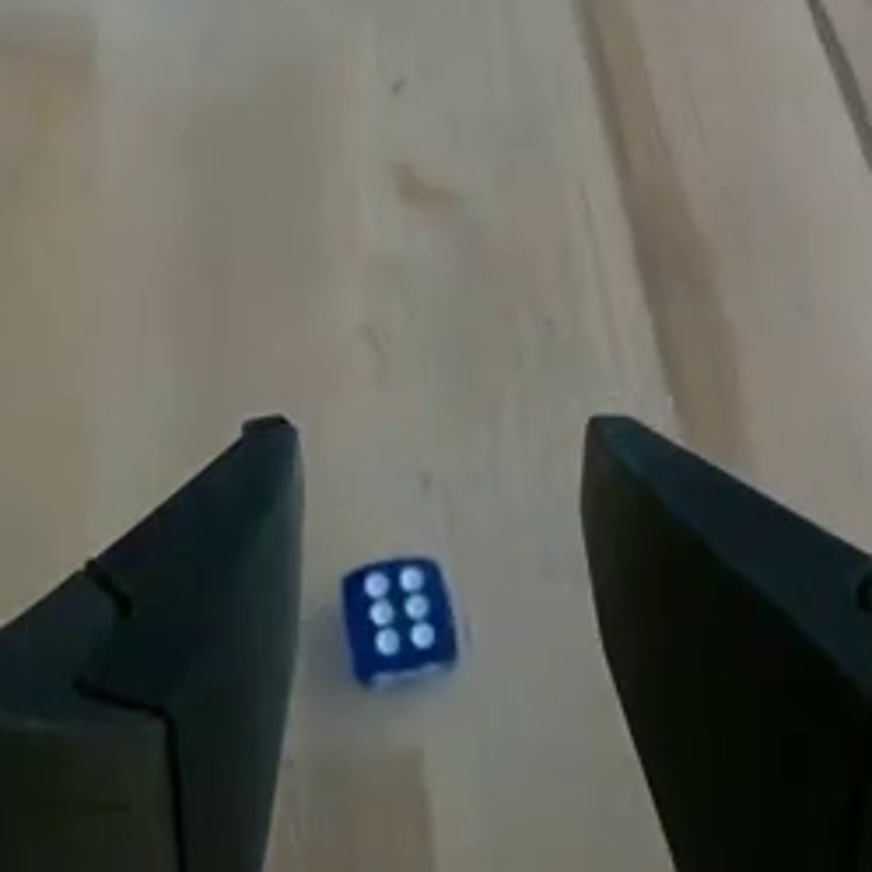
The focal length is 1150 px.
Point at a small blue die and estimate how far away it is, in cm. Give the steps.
Pixel: (397, 614)
Opposite edges: (389, 563), (406, 674)
Size in the image = sqrt((406 - 389)^2 + (674 - 563)^2) = 112 px
True size ≈ 1.4 cm
Depth = focal length * true size / size in the image = 1150 * 1.4 / 112 = 14.4 cm
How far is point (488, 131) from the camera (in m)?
0.198
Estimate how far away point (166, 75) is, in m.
0.204
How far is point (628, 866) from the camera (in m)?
0.144
